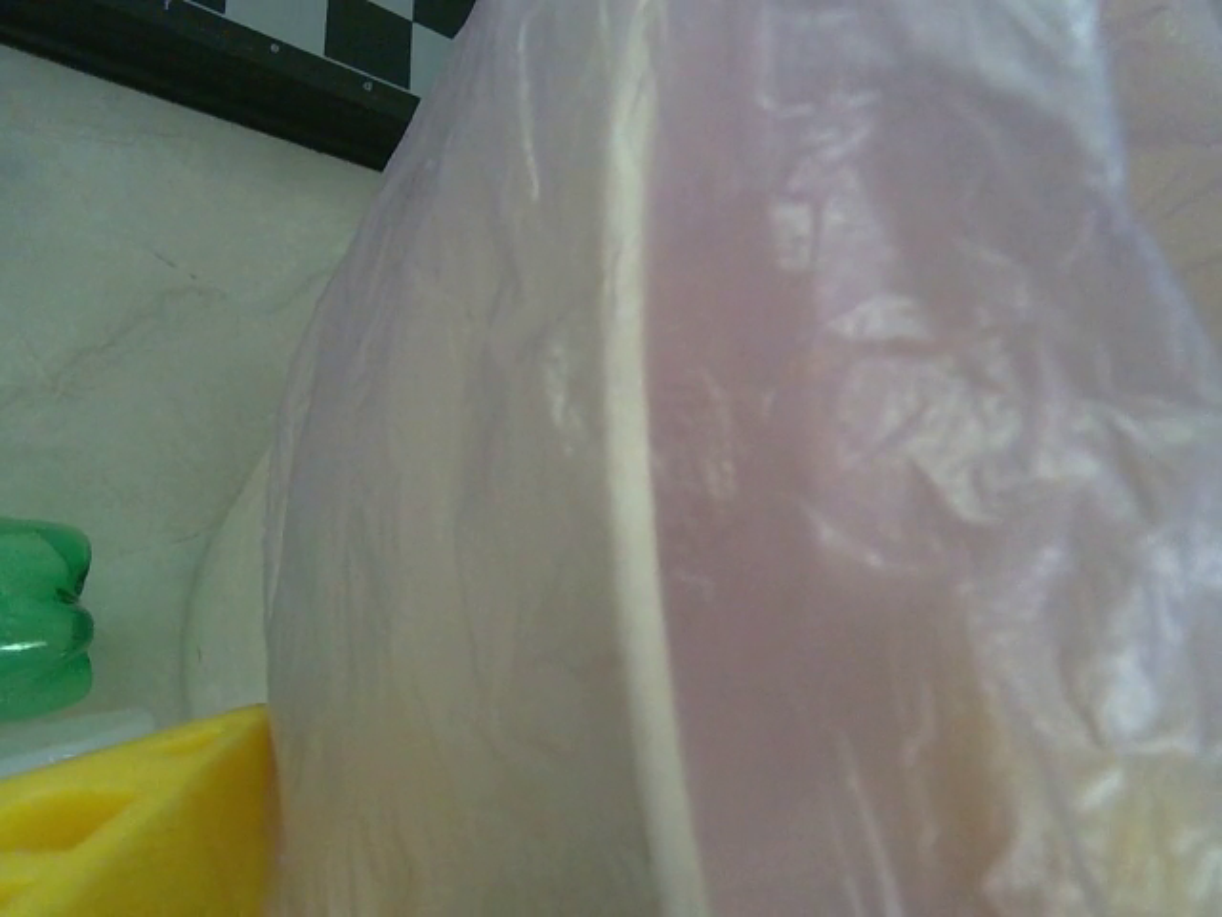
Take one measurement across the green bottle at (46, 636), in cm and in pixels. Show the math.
Real size ≈ 5.7 cm
Endpoints: (46, 524), (46, 711)
Apparent size = 711 - 524 = 187 px
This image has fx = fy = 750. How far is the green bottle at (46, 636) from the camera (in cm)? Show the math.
Depth = focal length × real size / apparent size = 750 × 5.7 / 187 = 22.9 cm
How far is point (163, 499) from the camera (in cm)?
28.6
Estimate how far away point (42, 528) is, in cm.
22.8
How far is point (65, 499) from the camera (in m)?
0.268
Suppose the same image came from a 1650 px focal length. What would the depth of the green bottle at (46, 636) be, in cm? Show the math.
Depth = focal length × real size / apparent size = 1650 × 5.7 / 187 = 50.3 cm
